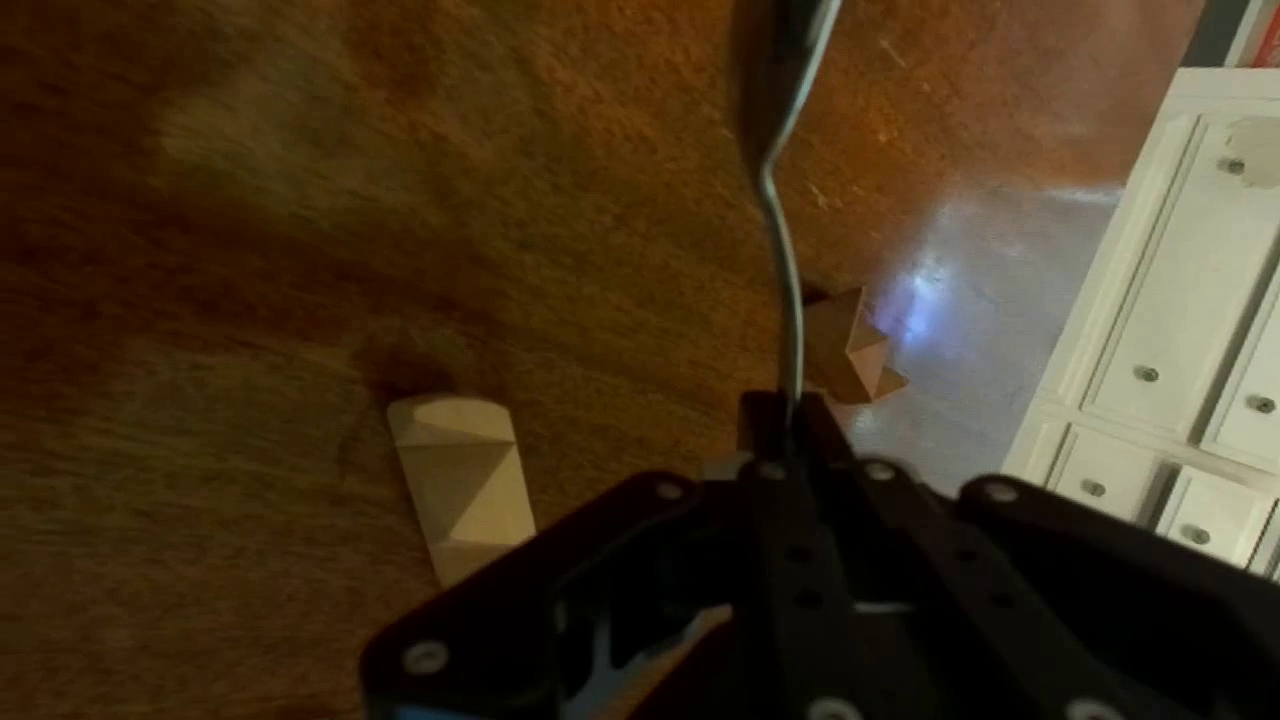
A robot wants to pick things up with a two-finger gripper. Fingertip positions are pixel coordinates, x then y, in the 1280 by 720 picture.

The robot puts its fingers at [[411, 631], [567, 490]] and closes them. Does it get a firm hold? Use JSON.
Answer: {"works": false, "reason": "misses"}

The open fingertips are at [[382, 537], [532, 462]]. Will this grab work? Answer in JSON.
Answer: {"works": true}

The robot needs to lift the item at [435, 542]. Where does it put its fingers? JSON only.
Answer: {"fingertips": [[373, 515], [530, 442]]}

